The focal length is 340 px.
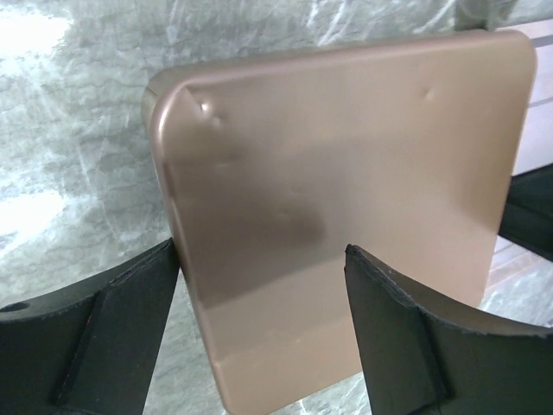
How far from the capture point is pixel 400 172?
150 millimetres

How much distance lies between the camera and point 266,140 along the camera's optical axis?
11.9cm

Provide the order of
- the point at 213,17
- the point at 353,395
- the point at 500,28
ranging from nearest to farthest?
the point at 213,17
the point at 500,28
the point at 353,395

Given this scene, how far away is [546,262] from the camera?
413 mm

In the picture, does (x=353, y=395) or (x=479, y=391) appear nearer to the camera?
(x=479, y=391)

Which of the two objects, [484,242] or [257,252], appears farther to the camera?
[484,242]

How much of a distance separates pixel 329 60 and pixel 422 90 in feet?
0.149

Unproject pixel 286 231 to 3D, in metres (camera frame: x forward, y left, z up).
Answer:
(0.138, -0.005, -0.009)

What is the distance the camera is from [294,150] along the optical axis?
0.408 ft

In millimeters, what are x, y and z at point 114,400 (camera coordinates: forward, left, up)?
(92, 44, -52)

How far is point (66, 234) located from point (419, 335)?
17.0cm

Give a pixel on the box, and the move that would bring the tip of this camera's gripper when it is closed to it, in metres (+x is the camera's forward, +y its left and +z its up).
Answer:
(346,164), offset (-0.013, -0.034, 0.036)

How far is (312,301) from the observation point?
0.159m

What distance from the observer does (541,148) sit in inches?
12.25

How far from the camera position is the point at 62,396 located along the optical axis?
0.237ft

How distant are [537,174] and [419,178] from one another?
102mm

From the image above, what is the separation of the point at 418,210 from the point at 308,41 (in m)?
0.108

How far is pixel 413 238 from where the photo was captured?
0.556 ft
